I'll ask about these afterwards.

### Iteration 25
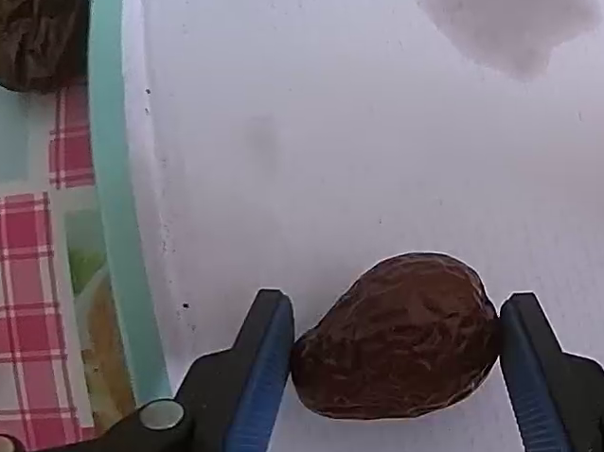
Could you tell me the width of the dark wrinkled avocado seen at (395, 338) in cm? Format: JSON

{"answer_cm": 4.4}


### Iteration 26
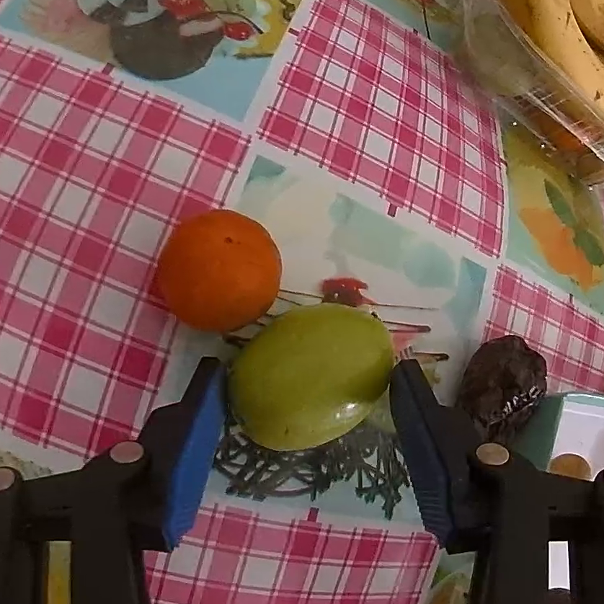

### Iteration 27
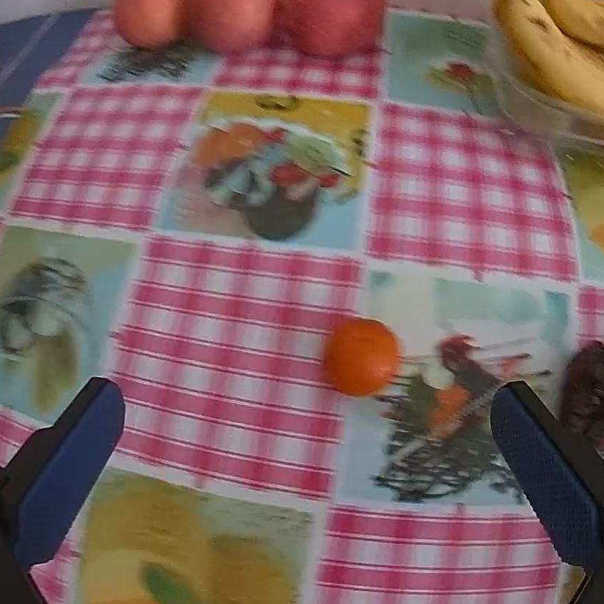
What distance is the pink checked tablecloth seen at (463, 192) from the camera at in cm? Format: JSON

{"answer_cm": 24.6}

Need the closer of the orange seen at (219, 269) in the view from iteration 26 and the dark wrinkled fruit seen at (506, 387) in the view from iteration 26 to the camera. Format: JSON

{"answer": "orange"}

